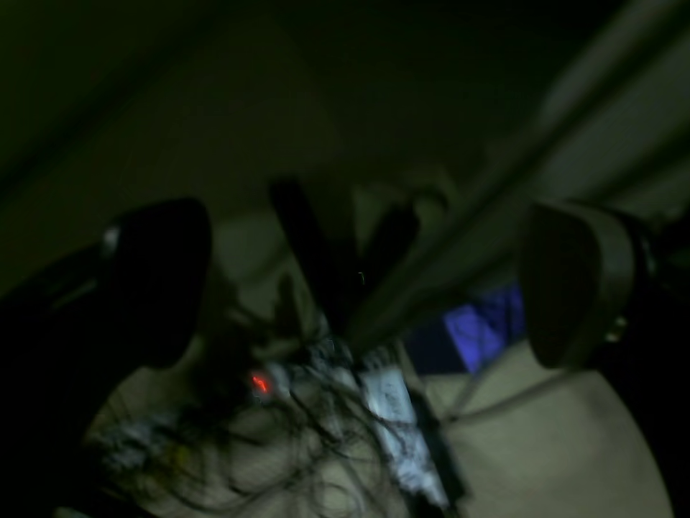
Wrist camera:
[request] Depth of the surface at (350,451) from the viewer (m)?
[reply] ~0.351 meters
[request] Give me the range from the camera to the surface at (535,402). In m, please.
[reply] ~0.350 meters
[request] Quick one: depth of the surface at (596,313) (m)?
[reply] ~0.061 meters
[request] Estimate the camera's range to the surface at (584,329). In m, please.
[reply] ~0.064 meters
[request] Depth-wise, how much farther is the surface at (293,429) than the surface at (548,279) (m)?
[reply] ~0.279 meters
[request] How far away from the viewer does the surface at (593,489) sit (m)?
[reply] ~0.352 meters
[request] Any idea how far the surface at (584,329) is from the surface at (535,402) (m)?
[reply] ~0.340 meters
